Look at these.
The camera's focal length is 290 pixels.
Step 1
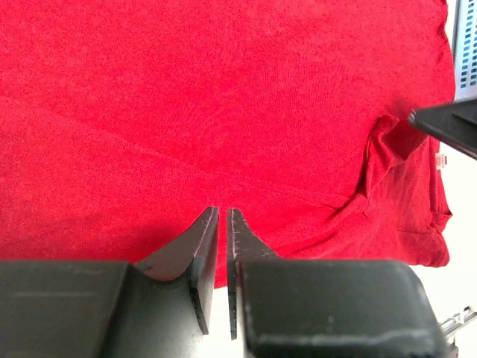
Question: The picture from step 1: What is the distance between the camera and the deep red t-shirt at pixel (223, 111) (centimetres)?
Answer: About 21.3 centimetres from the camera.

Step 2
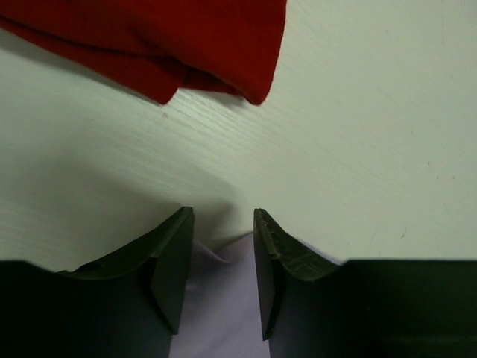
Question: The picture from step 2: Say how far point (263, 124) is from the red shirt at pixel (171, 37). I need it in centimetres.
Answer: About 7.3 centimetres.

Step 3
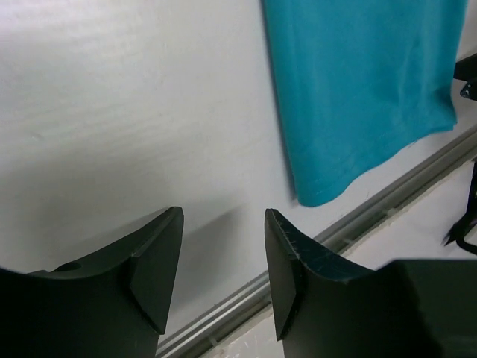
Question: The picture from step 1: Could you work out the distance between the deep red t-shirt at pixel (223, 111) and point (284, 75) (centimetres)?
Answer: Best guess: 7.3 centimetres.

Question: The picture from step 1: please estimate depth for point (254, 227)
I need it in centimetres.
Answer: I'd say 23.4 centimetres.

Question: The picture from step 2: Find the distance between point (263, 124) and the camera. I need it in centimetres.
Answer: Around 16.2 centimetres.

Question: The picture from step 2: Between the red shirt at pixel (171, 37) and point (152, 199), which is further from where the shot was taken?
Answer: Point (152, 199).

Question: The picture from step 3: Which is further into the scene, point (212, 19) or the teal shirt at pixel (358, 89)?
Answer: the teal shirt at pixel (358, 89)

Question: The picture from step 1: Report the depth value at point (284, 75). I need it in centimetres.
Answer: Looks like 24.9 centimetres.

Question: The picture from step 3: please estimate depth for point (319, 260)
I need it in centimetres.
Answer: I'd say 8.0 centimetres.

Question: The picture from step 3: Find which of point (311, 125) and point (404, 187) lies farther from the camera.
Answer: Point (404, 187), it's more distant.

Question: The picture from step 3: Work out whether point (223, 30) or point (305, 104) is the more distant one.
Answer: Point (305, 104) sits farther back.

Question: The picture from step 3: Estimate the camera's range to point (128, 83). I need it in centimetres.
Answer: Depth: 12.5 centimetres.

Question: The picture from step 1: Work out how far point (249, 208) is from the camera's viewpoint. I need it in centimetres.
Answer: Around 23.1 centimetres.

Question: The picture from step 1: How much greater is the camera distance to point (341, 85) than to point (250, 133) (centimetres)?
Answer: Point (341, 85) sits 6.9 centimetres further back.

